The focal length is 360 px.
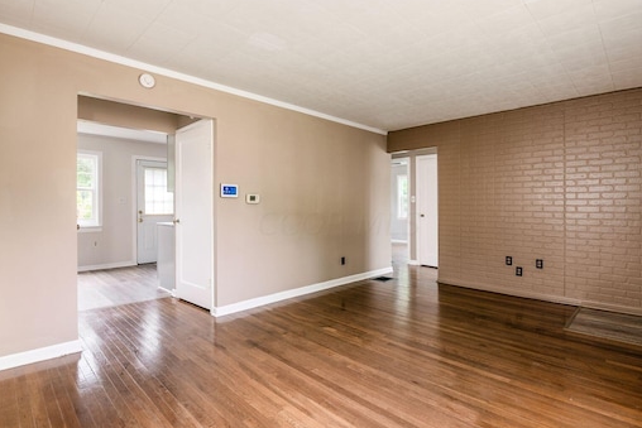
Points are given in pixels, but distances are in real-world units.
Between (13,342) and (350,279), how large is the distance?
405 centimetres

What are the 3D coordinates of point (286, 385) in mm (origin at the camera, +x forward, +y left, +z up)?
(2476, 234, -1190)

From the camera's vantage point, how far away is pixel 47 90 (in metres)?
3.01

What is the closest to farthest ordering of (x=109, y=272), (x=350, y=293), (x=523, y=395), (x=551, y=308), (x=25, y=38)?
(x=523, y=395) < (x=25, y=38) < (x=551, y=308) < (x=350, y=293) < (x=109, y=272)

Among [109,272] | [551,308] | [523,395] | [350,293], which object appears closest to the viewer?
[523,395]

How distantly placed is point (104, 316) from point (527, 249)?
5287 millimetres

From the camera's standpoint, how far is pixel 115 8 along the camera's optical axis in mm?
2571

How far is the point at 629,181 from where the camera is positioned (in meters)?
3.91

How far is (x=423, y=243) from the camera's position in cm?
730

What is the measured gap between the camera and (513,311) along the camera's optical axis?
13.4ft

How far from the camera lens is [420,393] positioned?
7.62 feet

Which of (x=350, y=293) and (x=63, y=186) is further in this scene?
(x=350, y=293)

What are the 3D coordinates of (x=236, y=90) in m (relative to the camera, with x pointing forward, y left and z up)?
(4.24, 0.95, 1.42)

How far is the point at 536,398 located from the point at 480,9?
2.61m

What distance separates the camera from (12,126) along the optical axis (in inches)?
113

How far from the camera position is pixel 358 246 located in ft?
19.5

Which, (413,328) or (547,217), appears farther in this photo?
(547,217)

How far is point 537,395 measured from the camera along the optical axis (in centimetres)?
224

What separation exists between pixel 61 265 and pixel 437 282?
15.7 feet

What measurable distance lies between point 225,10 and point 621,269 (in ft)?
15.8

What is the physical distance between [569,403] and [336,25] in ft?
9.88

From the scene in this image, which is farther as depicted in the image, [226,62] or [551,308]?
[551,308]

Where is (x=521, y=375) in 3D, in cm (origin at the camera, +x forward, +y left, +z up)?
(252, -146, -118)
